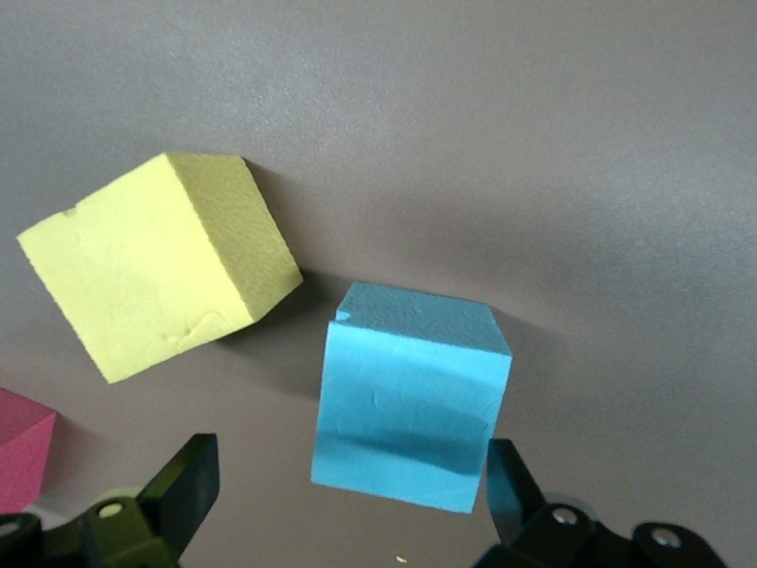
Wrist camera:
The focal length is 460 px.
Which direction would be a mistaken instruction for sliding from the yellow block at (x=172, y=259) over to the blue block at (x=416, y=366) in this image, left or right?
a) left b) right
a

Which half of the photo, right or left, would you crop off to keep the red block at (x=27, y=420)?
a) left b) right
b

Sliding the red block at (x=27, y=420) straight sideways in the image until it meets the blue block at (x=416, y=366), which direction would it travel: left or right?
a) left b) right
b

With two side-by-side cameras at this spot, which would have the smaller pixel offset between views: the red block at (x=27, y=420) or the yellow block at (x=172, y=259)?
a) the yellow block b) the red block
b

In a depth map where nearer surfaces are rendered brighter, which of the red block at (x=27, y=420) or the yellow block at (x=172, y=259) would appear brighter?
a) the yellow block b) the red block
a

